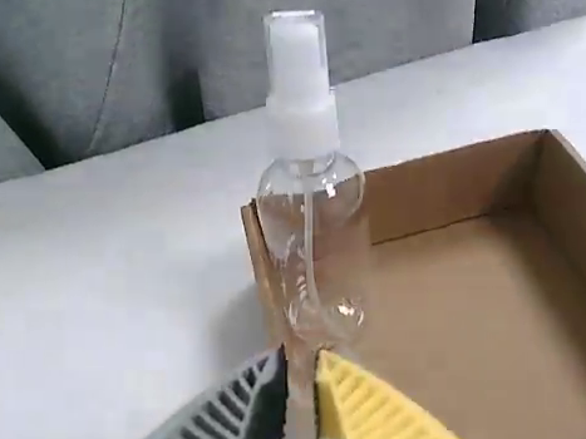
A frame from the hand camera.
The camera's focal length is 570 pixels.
distant one of the surface at (585, 173), the surface at (188, 64): surface at (188, 64)
depth to the surface at (218, 351) (m): 0.292
front-most of the surface at (474, 198), the surface at (542, 1): surface at (474, 198)
